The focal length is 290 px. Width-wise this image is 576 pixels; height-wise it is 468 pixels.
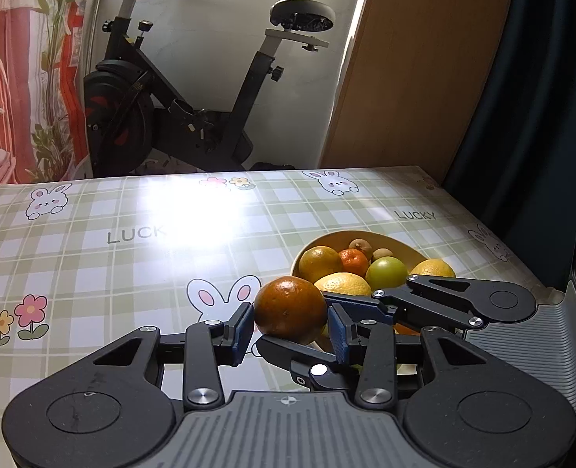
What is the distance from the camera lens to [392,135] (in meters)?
0.613

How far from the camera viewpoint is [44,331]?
7.27 inches

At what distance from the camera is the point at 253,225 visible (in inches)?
14.05

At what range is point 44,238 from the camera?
262mm

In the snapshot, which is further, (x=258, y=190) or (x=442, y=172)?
(x=442, y=172)

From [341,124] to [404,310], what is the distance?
1.789 feet

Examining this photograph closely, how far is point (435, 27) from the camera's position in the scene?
440 millimetres

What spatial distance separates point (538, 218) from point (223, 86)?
123.5 cm

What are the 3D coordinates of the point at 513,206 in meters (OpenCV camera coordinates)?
(0.478, -0.062, 0.487)

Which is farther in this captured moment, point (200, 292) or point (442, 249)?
point (442, 249)

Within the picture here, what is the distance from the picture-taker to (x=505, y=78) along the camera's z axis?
44.5 cm

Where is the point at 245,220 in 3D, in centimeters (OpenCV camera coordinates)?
(-5.2, -1.6, 36.2)

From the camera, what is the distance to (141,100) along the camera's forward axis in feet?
2.937

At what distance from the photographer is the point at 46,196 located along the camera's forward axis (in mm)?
316

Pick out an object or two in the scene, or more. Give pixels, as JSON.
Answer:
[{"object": "bowl", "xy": [401, 252]}]

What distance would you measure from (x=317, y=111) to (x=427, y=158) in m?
0.733

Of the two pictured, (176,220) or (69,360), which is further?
(176,220)

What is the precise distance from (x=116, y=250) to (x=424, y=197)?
513mm
